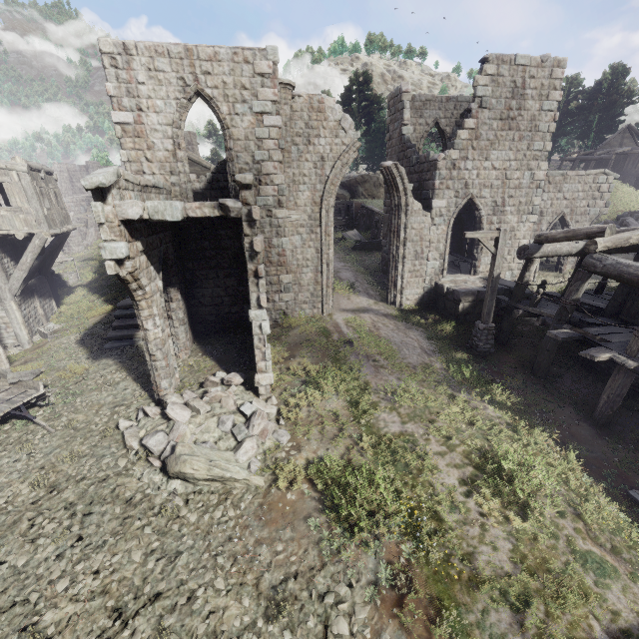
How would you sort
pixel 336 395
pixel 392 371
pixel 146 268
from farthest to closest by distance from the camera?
1. pixel 392 371
2. pixel 336 395
3. pixel 146 268

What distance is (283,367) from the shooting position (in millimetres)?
11852

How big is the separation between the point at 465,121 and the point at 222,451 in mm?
16372

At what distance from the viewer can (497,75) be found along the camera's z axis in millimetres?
14000

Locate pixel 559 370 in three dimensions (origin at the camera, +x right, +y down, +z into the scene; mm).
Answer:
(8784, 1881, 11688)

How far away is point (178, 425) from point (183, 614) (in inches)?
159

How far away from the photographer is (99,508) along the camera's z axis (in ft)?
23.7

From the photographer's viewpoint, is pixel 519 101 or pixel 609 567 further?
pixel 519 101

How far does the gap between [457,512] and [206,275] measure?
40.0 feet

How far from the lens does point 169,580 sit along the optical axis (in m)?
5.88

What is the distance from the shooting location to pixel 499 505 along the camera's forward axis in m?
7.00

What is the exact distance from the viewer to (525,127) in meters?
15.0

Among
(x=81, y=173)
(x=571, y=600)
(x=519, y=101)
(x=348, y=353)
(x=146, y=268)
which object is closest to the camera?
(x=571, y=600)

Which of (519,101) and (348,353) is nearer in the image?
(348,353)

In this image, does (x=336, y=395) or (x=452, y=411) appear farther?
(x=336, y=395)

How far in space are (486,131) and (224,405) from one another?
16.2 metres

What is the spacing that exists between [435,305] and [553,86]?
36.6 ft

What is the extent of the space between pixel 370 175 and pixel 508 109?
3071 centimetres

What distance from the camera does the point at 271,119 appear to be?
12352mm

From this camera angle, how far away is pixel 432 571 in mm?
5934

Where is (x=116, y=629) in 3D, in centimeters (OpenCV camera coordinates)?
(-336, 512, 528)

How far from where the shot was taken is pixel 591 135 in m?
54.4

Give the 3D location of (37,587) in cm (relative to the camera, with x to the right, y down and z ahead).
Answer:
(-516, 491, 585)
